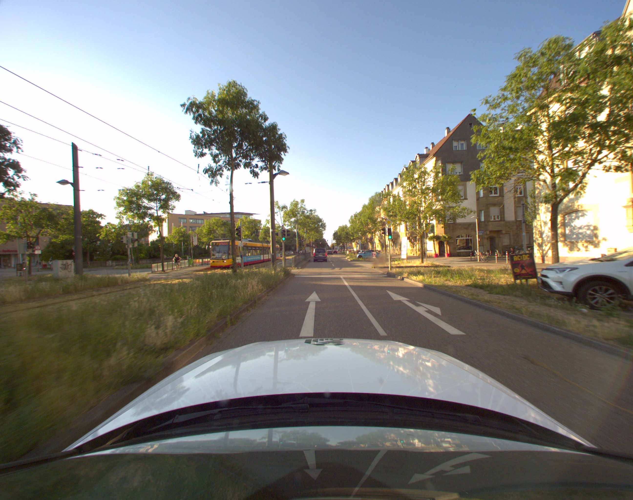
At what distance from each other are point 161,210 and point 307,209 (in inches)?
689

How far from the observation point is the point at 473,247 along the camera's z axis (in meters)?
35.0

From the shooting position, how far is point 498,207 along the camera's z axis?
34.1 meters

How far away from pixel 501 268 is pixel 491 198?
29.4 m

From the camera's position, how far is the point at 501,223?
33885 mm

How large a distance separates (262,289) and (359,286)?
4.09 m

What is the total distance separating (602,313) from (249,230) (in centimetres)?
4479

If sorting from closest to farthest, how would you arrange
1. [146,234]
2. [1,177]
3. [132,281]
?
1. [1,177]
2. [132,281]
3. [146,234]

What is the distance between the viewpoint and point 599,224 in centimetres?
1474

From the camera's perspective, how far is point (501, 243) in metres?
34.7

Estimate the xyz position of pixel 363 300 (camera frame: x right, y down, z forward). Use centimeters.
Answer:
(130, 157, 719)

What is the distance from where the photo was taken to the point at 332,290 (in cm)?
923

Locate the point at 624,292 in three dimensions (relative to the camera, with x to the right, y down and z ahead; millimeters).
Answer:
(7046, 1010, 5508)

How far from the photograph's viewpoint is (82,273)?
12773mm

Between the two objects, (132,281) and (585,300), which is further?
(132,281)

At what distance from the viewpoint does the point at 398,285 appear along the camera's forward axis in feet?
33.5

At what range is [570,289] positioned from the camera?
5962mm

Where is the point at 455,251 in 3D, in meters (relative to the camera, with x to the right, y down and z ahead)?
(19.82, 0.45, 34.88)

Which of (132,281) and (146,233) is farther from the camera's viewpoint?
(146,233)

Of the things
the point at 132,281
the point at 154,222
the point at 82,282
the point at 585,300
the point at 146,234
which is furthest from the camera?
the point at 146,234

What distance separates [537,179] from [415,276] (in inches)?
246

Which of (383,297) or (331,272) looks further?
(331,272)

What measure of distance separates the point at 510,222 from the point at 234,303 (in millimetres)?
42255
